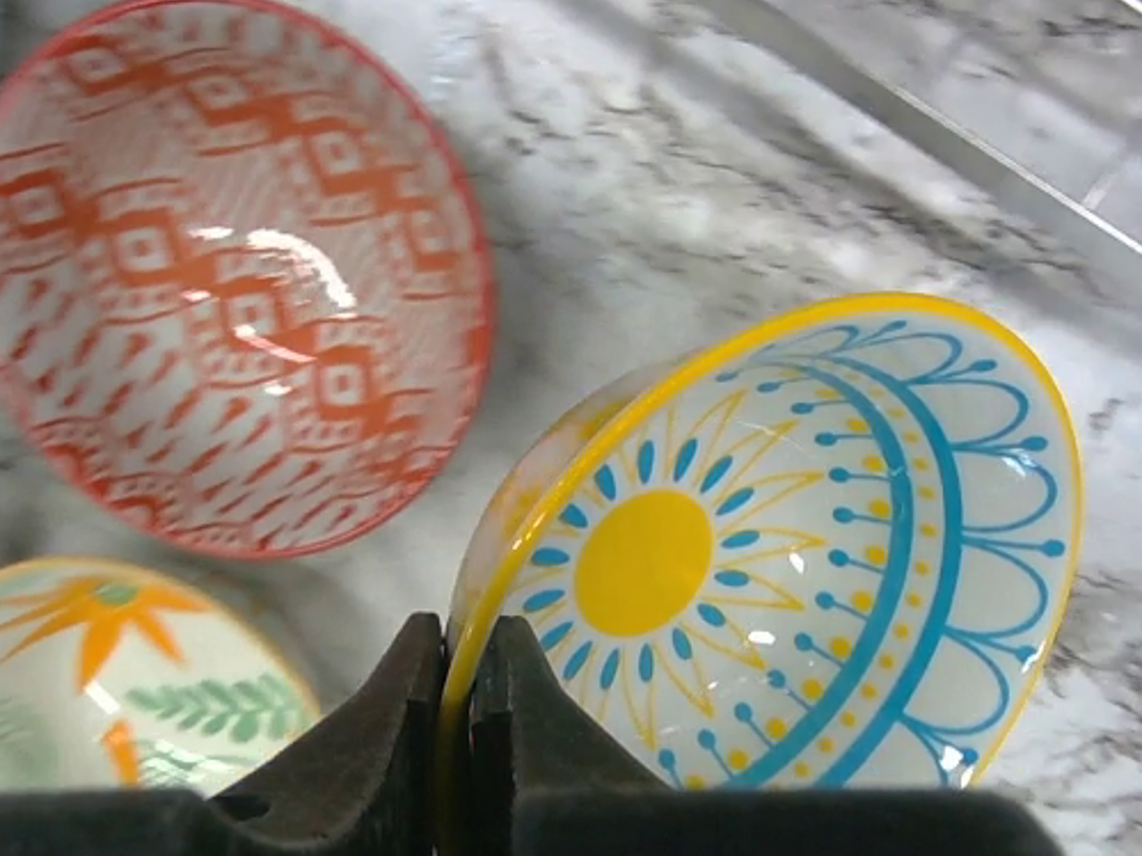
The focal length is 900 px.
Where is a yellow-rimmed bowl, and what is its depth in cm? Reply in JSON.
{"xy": [786, 552], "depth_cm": 18.0}
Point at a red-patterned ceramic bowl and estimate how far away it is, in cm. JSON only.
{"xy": [225, 259], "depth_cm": 23.4}
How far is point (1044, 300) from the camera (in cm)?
22.4
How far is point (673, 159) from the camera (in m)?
0.223
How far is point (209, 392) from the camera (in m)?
0.239
